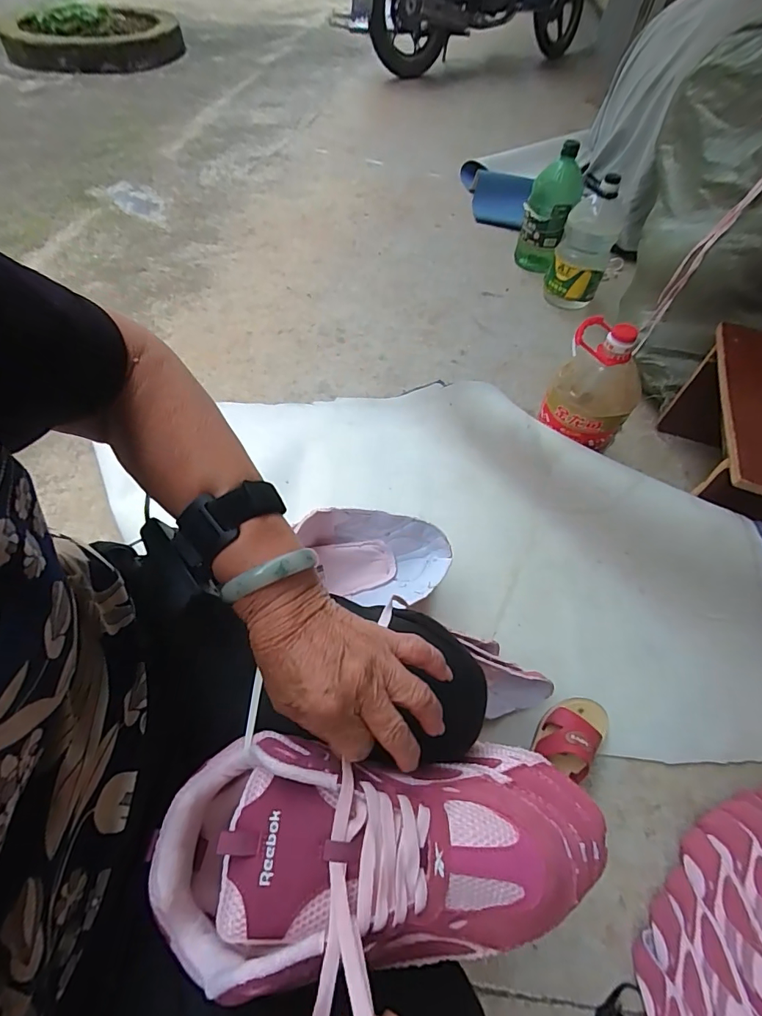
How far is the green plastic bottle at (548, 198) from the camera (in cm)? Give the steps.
Opposite edges: (579, 142), (521, 269)
Actual size ~ 46.4 cm
Size in pixels = sqrt((579 - 521)**2 + (269 - 142)**2) = 140 px
Focal length ~ 440 px
Distance from the camera = focal length * actual size / size in pixels = 440 * 46.4 / 140 = 145.8 cm
